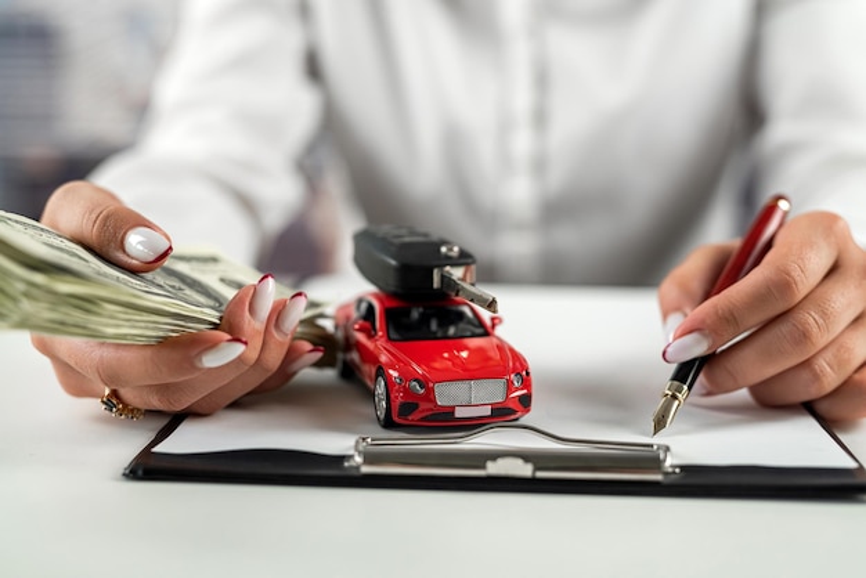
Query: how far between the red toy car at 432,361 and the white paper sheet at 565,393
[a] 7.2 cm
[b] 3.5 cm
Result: a
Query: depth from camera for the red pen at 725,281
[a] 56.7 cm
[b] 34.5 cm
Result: a
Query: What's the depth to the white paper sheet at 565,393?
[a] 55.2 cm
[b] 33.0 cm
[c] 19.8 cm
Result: a
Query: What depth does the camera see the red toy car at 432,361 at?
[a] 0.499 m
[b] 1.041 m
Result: a
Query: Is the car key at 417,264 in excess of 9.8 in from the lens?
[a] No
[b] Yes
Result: b
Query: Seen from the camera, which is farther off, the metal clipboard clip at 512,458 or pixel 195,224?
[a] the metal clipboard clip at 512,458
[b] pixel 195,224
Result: b
